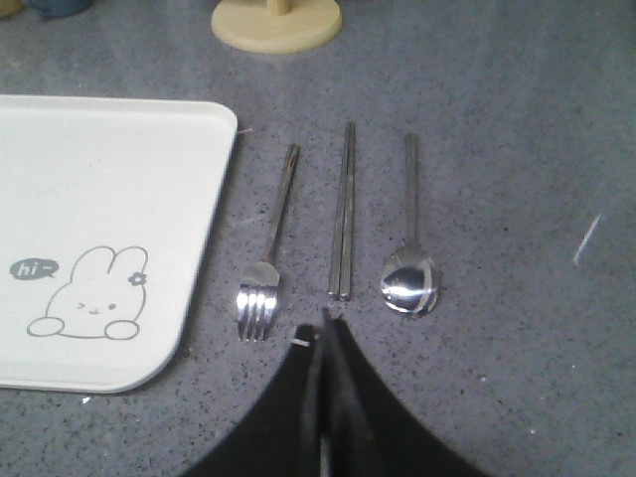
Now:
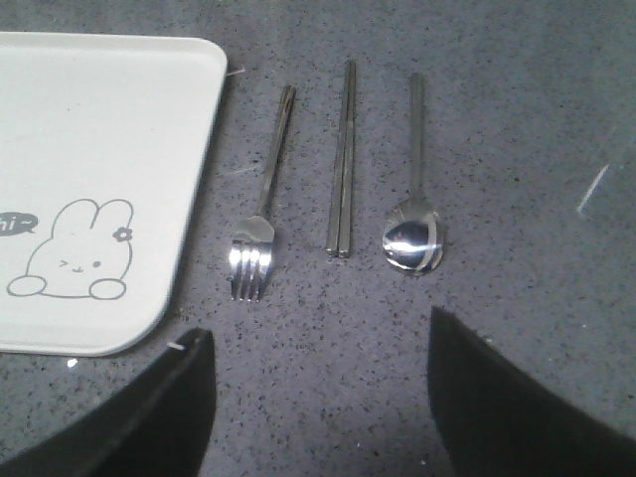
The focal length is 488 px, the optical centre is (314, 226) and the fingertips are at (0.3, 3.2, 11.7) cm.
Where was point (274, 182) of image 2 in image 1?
[279, 231]
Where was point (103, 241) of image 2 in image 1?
[119, 286]
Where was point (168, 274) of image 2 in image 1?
[179, 316]
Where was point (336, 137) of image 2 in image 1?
[337, 190]
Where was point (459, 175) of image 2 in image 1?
[452, 225]
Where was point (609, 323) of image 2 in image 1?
[597, 363]
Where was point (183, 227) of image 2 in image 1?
[194, 272]
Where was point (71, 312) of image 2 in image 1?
[86, 351]
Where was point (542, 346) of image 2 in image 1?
[533, 385]
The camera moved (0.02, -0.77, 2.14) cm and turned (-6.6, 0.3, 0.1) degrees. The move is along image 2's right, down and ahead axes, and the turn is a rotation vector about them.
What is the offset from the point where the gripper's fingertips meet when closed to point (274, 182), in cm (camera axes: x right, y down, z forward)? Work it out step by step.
Match in image 1: (279, 231)
Lens distortion: small
With the camera's turn undone = (279, 231) rotated by (6.6, -0.3, -0.1) degrees = (276, 175)
Parallax in y = 175 - 182 = -7 px, too small to triangulate
Estimated depth ≈ 32.6 cm
Right of the camera = (x - centre x) * depth / focal length = (274 - 314) * 32.6 / 488 = -2.7 cm
Down from the camera = (y - centre y) * depth / focal length = (182 - 226) * 32.6 / 488 = -2.9 cm
From the fingertips = (right, down, depth) - fingertips = (-2.7, -2.9, 32.6) - (0.3, 3.2, 11.7) = (-3.0, -6.1, 20.9) cm
Would closing now pinch that exact spot? no
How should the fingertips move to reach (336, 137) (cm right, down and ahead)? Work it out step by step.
Match in image 1: (337, 190)
Lens distortion: small
With the camera's turn undone = (337, 190) rotated by (6.6, -0.3, -0.1) degrees = (335, 133)
Parallax in y = 133 - 137 = -4 px, too small to triangulate
Estimated depth ≈ 35.0 cm
Right of the camera = (x - centre x) * depth / focal length = (336 - 314) * 35.0 / 488 = 1.6 cm
Down from the camera = (y - centre y) * depth / focal length = (137 - 226) * 35.0 / 488 = -6.4 cm
From the fingertips = (right, down, depth) - fingertips = (1.6, -6.4, 35.0) - (0.3, 3.2, 11.7) = (1.3, -9.6, 23.3) cm
Would closing now pinch that exact spot? no
